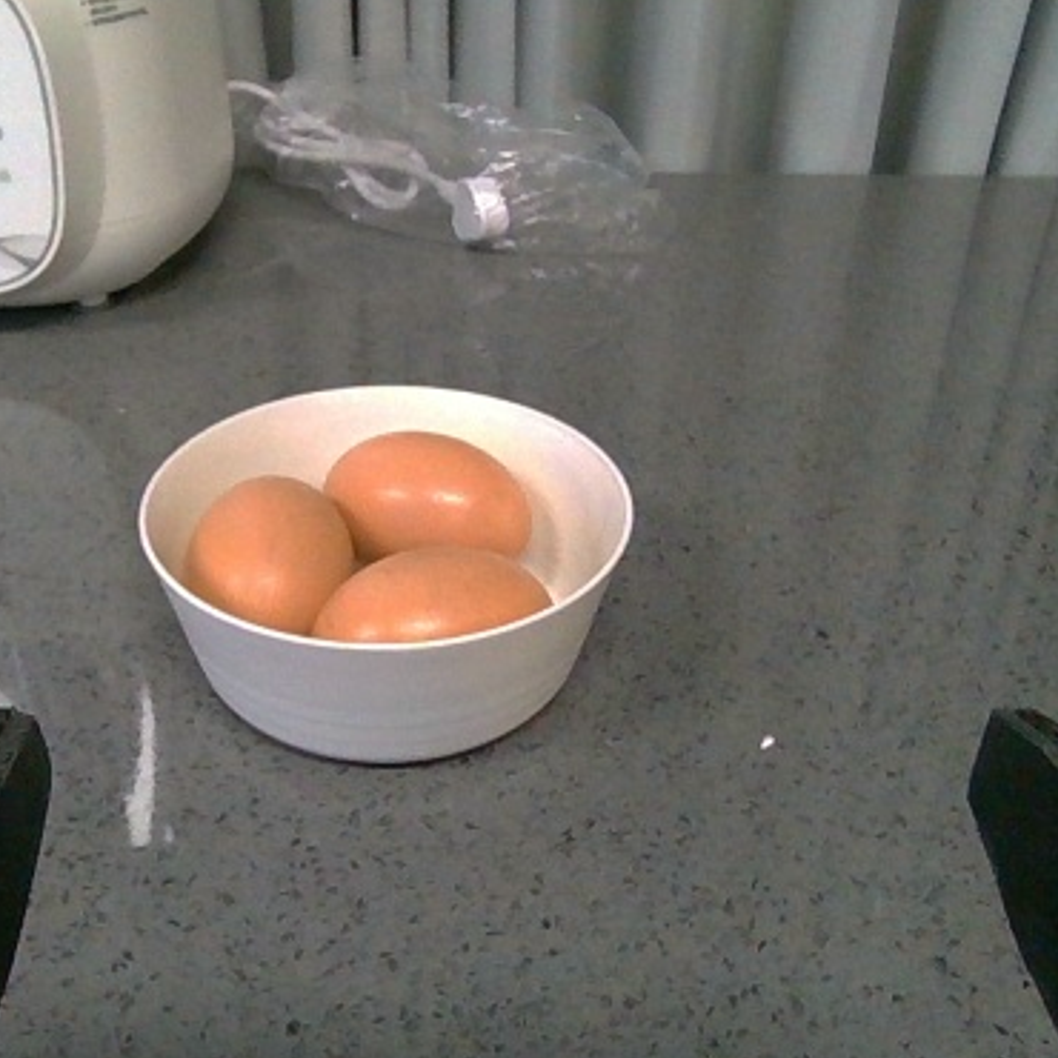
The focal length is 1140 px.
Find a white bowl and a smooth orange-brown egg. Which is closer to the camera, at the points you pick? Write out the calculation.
White bowl: pixel (358, 701), depth ≈ 24.2 cm
Smooth orange-brown egg: pixel (410, 487), depth ≈ 29.9 cm
Compare the depths: 24.2 < 29.9
Closer to the camera: white bowl
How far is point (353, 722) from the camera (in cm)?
24.8
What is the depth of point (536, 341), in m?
0.479
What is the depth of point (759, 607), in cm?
31.7
